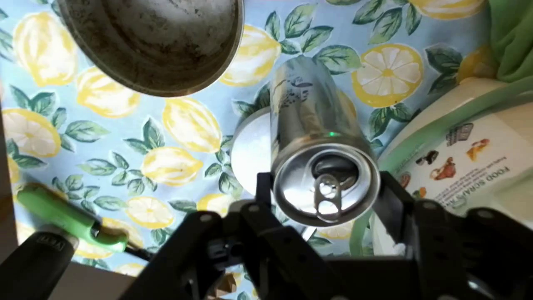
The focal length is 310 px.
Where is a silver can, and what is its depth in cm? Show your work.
Position in the image: (325, 168)
Endpoints: (271, 155), (359, 127)
Apparent size = sqrt((359 - 271)^2 + (155 - 127)^2) = 92 px
True size: about 4.8 cm
Depth = focal length * true size / apparent size = 310 * 4.8 / 92 = 16.2 cm
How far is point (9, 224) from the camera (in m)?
1.112
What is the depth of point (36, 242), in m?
0.481
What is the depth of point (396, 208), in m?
0.136
